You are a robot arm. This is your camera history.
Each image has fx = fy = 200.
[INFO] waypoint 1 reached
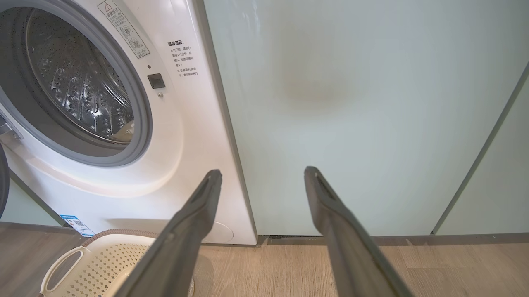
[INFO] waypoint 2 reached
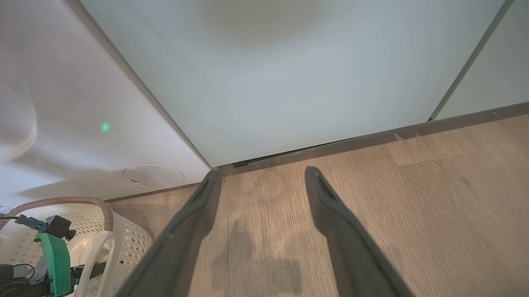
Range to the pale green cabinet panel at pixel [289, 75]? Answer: roughly 23.9 cm
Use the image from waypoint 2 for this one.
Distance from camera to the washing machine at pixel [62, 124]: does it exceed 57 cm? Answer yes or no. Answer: no
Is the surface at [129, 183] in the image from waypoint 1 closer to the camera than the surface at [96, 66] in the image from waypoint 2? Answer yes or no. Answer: no
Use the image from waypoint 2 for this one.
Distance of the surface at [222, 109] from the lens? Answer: roughly 27.1 cm
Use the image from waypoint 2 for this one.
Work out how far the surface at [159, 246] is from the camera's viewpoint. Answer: roughly 6.2 cm
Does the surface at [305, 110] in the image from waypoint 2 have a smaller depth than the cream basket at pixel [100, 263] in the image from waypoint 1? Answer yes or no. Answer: yes
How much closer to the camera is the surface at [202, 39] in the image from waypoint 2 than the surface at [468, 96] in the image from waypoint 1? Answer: 8.5 cm
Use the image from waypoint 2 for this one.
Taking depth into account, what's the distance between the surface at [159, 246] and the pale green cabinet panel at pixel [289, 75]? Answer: roughly 22.2 cm
